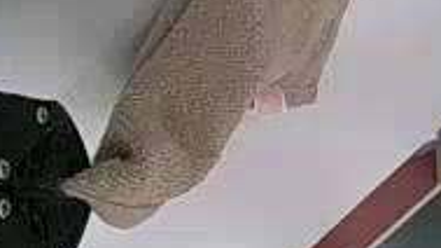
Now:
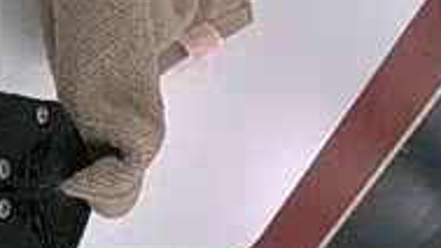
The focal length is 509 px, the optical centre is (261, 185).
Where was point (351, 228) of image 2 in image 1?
out of view
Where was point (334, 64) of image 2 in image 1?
out of view
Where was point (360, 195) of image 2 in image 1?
out of view
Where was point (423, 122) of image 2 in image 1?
out of view
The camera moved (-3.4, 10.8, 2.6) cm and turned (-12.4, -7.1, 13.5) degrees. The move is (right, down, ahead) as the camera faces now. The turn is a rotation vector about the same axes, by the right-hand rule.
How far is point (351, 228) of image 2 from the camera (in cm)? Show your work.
Same point in image 1: out of view, so can't triangulate
Depth ≈ 335.1 cm
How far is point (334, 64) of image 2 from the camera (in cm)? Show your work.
Same point in image 1: out of view, so can't triangulate
Depth ≈ 48.6 cm
